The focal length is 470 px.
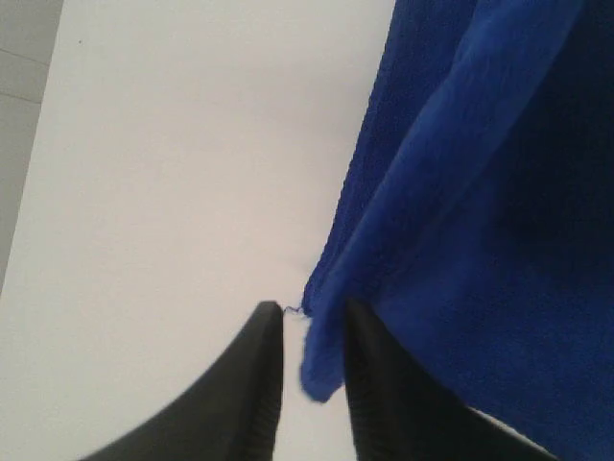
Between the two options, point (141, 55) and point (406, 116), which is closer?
point (406, 116)

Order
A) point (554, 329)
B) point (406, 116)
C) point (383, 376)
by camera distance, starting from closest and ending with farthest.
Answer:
1. point (383, 376)
2. point (554, 329)
3. point (406, 116)

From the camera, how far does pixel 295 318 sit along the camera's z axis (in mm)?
258

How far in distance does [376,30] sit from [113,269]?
247 millimetres

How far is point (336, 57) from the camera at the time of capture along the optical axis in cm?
25.3

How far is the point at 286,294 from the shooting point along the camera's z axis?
0.263 m

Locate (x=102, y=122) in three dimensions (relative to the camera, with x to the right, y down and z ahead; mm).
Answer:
(-158, -68, 371)

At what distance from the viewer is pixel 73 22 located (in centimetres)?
40.3

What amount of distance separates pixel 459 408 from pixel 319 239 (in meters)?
0.179

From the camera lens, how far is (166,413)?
70 millimetres

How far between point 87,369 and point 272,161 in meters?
0.221

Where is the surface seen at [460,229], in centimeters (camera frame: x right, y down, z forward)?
(6.0, 0.8, 18.3)

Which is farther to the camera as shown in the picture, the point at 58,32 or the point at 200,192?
the point at 58,32

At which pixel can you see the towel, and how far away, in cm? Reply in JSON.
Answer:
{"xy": [479, 240], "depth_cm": 18.3}

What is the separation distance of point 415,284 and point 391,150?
0.063 meters

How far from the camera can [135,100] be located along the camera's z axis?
34.9cm

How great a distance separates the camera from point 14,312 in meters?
0.423

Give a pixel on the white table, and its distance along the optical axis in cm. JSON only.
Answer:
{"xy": [172, 144], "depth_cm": 32.4}

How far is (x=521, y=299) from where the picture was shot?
0.176m
